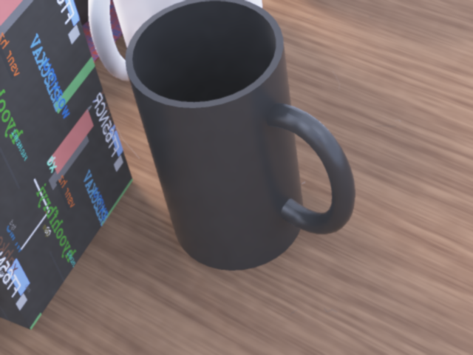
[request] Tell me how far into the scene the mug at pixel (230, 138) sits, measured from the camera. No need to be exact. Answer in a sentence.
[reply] The depth is 388 millimetres.
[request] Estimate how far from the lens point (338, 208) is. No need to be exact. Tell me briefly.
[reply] 405 millimetres from the camera.
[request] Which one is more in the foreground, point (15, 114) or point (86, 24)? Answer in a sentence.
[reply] Point (15, 114) is closer.
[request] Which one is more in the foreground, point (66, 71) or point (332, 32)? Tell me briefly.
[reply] Going with point (66, 71).
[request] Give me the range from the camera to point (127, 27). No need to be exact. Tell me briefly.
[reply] Roughly 523 millimetres.
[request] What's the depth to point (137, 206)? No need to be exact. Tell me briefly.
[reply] Approximately 491 millimetres.
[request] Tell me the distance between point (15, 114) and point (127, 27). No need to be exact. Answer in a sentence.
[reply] The distance is about 144 millimetres.
